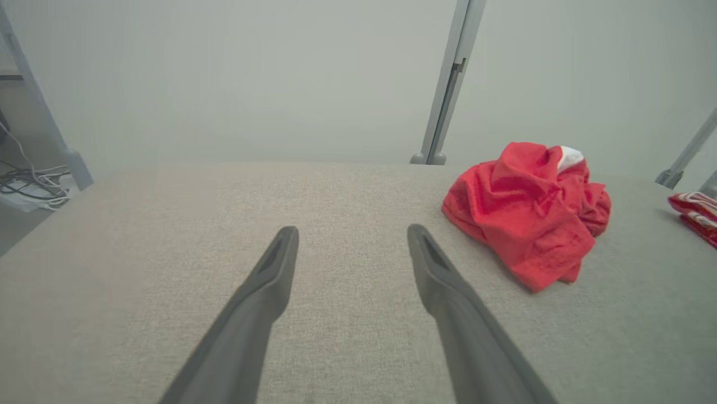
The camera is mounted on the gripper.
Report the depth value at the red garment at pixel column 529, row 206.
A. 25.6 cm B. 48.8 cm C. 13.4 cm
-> A. 25.6 cm
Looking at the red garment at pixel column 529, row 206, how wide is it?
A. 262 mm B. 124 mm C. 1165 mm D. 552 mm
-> B. 124 mm
